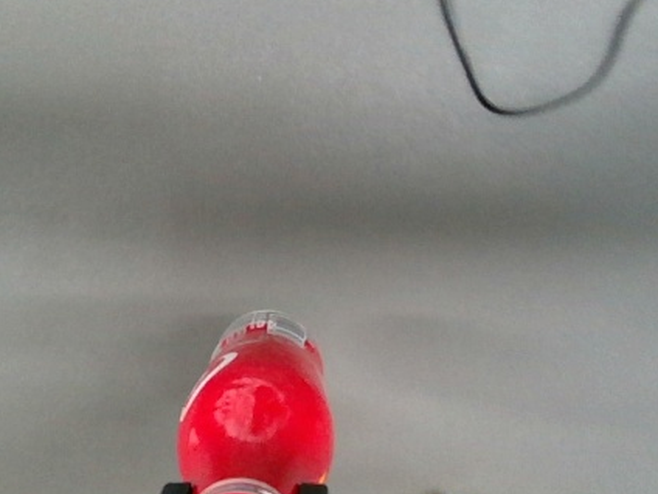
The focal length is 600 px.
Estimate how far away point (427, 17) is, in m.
0.377
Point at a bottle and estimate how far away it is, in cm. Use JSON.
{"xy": [255, 432], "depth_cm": 15.9}
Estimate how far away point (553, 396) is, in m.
0.410
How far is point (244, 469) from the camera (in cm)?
15.1
